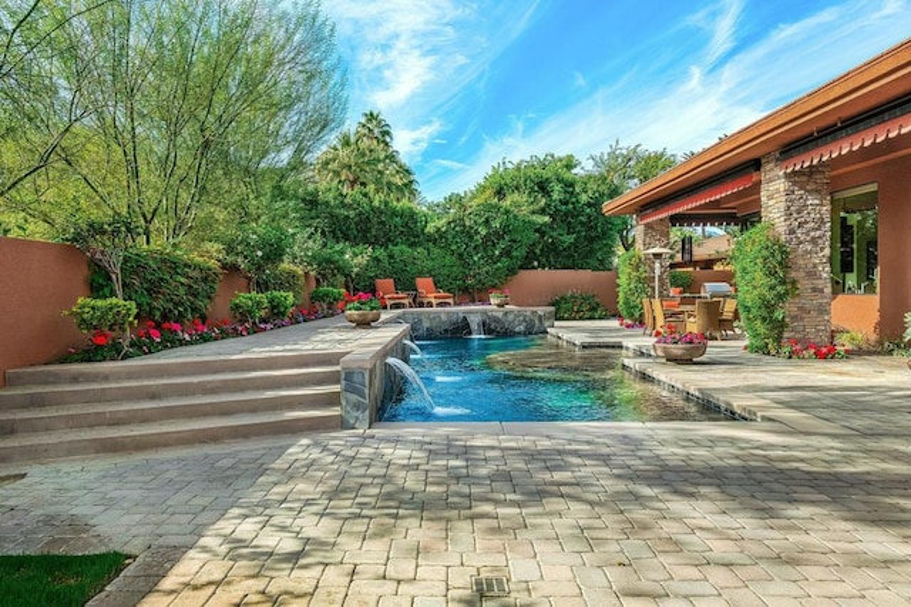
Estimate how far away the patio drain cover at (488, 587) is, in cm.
218.8
